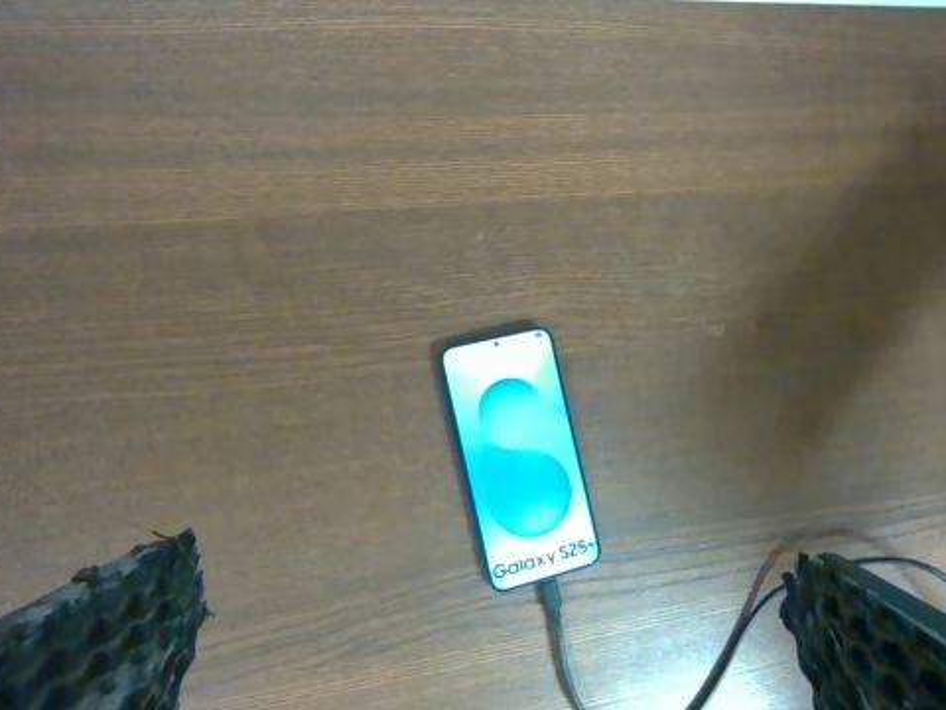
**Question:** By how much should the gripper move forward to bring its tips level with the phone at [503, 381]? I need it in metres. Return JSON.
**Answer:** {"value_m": 0.293}

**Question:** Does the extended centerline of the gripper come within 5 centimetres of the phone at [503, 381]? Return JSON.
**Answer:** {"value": false}

